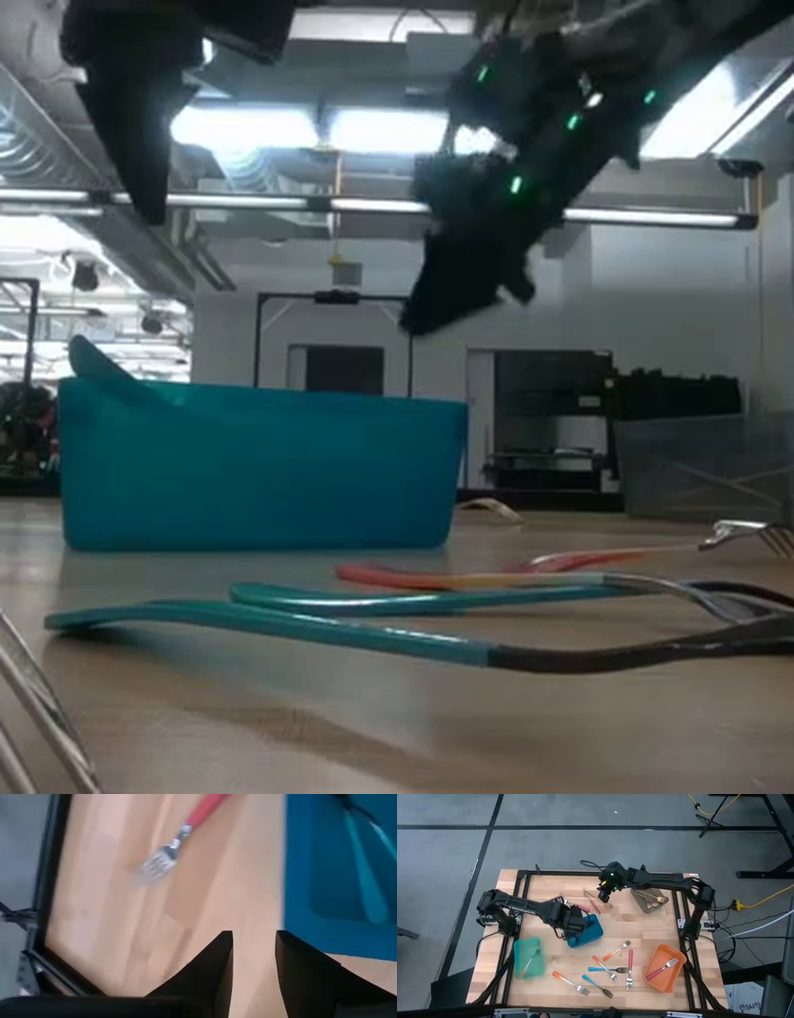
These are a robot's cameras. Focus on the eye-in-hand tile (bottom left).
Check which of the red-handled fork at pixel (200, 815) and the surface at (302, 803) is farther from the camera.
red-handled fork at pixel (200, 815)
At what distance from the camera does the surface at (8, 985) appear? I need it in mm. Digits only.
2308
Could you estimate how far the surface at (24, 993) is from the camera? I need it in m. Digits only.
0.489
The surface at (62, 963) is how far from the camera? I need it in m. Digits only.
0.453
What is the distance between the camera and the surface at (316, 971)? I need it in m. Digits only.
0.069
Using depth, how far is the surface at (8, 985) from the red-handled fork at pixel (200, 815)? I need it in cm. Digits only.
259.4
